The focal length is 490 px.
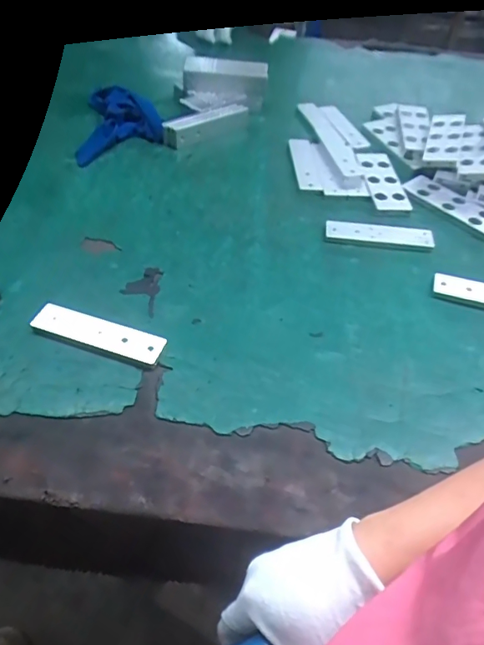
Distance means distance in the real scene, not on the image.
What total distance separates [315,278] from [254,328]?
124mm

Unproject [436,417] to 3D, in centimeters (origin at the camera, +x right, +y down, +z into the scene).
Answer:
(20.8, 10.2, 52.5)

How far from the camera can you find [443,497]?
0.308 m

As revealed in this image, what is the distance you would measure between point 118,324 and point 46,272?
0.441ft

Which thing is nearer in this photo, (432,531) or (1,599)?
(432,531)

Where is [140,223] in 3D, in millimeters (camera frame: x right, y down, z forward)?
(-144, -141, 697)

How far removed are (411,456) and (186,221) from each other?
43.9cm

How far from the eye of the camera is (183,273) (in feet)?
2.114

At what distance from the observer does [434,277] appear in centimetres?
65.1

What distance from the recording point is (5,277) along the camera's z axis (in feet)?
2.012

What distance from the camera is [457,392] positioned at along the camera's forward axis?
1.792 ft

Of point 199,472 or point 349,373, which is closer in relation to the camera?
point 199,472

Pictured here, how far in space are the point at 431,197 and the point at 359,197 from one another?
11.4cm

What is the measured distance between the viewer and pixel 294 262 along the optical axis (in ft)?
2.203

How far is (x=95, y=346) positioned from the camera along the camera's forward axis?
0.545m

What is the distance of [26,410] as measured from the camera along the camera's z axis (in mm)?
498

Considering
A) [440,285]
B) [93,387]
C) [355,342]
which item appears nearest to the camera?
[93,387]

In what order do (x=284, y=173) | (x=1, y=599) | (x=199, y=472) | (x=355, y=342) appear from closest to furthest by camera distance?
(x=199, y=472), (x=355, y=342), (x=284, y=173), (x=1, y=599)

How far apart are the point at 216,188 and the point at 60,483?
501 mm

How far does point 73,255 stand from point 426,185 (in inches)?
21.59

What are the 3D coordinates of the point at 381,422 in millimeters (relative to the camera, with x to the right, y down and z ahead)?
(148, 106, 519)

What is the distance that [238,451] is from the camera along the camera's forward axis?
479mm

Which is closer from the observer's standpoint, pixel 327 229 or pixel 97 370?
pixel 97 370
